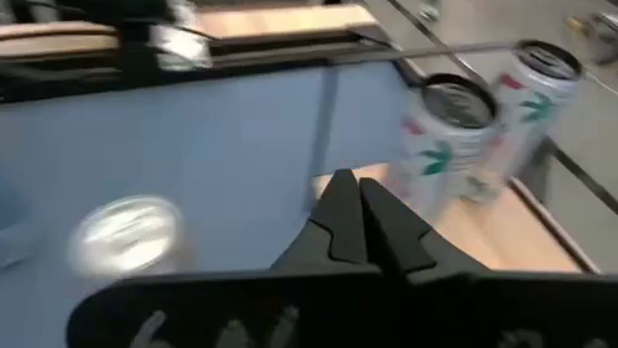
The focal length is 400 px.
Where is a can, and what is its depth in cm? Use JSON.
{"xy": [534, 88], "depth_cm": 30.6}
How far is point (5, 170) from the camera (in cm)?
40.3
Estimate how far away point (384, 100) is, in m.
0.583
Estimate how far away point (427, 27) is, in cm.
249.5
